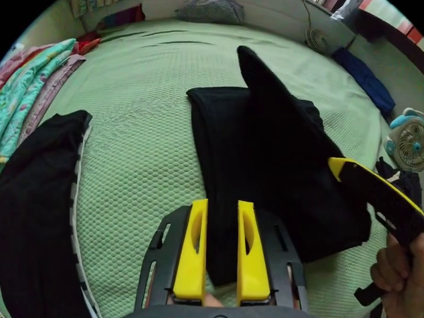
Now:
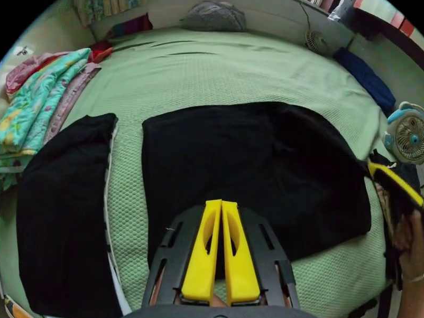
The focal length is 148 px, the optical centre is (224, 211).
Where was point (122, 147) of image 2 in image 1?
[94, 153]
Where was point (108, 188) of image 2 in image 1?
[76, 207]
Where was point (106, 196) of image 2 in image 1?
[74, 218]
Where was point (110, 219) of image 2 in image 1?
[81, 249]
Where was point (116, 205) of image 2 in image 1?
[87, 232]
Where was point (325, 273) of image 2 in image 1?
[332, 298]
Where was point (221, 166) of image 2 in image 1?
[217, 179]
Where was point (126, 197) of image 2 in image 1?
[97, 220]
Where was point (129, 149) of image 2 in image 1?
[101, 155]
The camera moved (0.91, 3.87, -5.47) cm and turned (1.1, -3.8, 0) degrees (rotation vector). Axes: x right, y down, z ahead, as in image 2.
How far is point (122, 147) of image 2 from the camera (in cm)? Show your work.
Match in image 1: (94, 153)
Lens distortion: too large to triangulate
Depth by eye ≈ 24.0 cm
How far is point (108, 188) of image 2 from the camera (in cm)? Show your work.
Match in image 1: (76, 207)
Lens distortion: too large to triangulate
Depth by eye ≈ 21.8 cm
